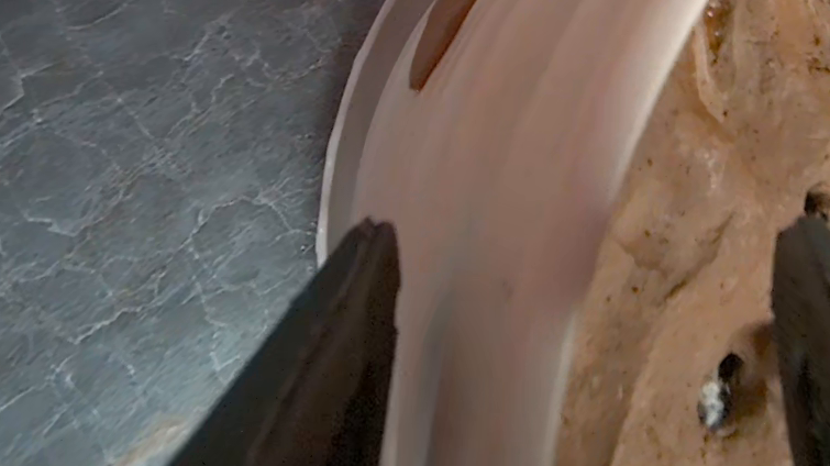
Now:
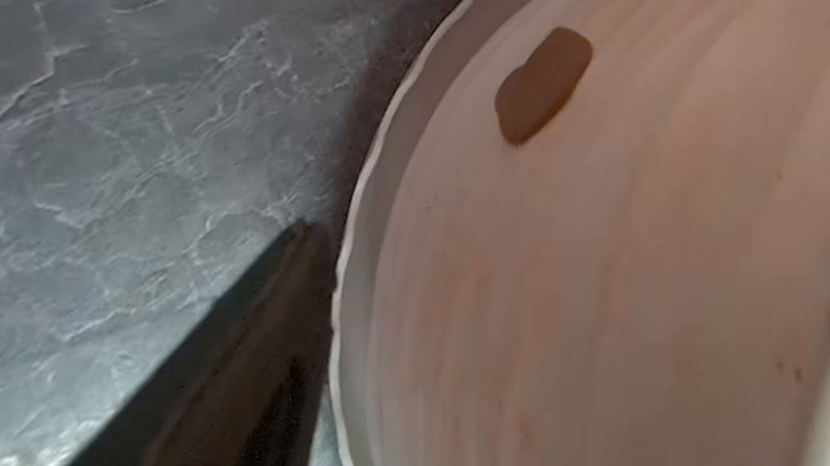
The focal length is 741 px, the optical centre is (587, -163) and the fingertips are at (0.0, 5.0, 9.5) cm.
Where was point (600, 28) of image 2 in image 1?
out of view
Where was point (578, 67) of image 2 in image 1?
out of view
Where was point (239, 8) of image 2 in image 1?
[196, 6]
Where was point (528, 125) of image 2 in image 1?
[426, 68]
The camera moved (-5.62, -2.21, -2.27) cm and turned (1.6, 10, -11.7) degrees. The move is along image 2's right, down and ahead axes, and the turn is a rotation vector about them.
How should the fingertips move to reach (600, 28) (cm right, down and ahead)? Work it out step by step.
Match in image 1: out of view, so can't triangulate
Estimated depth ≈ 18.4 cm
Right of the camera ≈ 0.3 cm
Down from the camera ≈ 4.4 cm
Offset = (right, down, depth) − fingertips = (0.3, 4.4, 18.4) − (0.0, 5.0, 9.5) = (0.3, -0.6, 8.9) cm
Is that point where the fingertips would close? no
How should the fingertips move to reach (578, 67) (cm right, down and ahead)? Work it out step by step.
Match in image 1: out of view, so can't triangulate
Estimated depth ≈ 17.4 cm
Right of the camera ≈ -0.2 cm
Down from the camera ≈ 5.1 cm
Offset = (right, down, depth) − fingertips = (-0.2, 5.1, 17.4) − (0.0, 5.0, 9.5) = (-0.2, 0.1, 7.9) cm
Is that point where the fingertips would close? no
